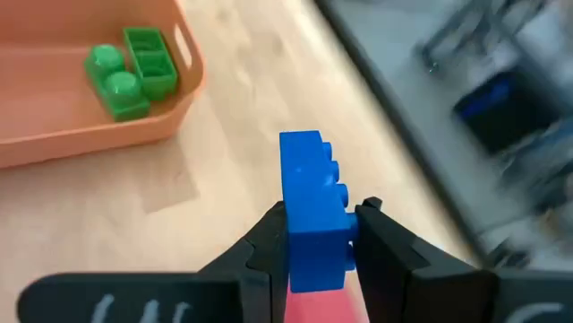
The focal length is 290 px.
A gripper closing on the blue block seen at 323,229 needs an opening of about 0.7 in.
The distance between the lens and the small green block seen at 116,83 is 9.5 in.
